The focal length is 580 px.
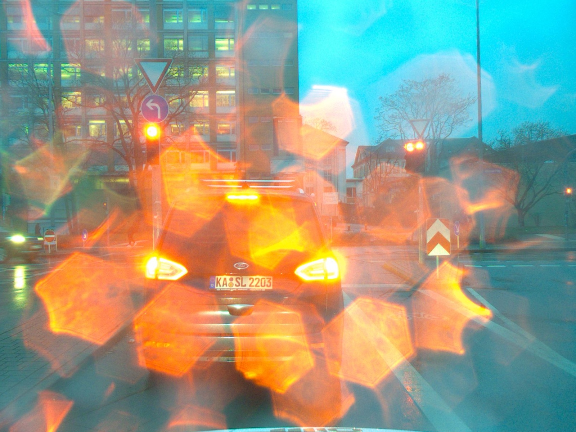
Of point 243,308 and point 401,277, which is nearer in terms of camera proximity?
point 243,308

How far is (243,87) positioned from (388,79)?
4592mm

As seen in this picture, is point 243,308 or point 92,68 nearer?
point 243,308

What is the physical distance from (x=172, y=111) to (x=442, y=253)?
6.50 meters

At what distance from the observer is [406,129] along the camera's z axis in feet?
41.1

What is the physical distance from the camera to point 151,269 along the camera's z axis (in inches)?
182

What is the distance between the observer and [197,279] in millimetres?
4672

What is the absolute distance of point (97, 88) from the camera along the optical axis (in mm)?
12147

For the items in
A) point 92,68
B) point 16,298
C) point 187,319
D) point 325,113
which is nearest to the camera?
point 187,319

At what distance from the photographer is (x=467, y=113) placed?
15193 mm

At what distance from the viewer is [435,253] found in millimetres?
12482

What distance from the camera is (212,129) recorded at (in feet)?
42.0

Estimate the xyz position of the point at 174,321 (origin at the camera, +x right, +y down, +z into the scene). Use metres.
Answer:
(-0.90, 0.80, 4.61)

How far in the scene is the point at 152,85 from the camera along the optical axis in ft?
40.9

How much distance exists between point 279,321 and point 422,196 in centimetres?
851

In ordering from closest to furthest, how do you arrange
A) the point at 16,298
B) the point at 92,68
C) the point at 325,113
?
the point at 92,68 → the point at 325,113 → the point at 16,298

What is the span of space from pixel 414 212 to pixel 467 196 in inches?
136

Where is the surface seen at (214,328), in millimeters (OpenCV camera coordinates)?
(-587, 852, 4628)

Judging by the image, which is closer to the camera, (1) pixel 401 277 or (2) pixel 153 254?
(2) pixel 153 254

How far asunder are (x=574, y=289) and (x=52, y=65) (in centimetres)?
1134

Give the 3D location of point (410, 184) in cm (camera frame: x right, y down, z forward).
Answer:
(266, -65, 1261)

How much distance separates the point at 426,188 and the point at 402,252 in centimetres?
141

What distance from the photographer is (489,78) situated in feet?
49.0
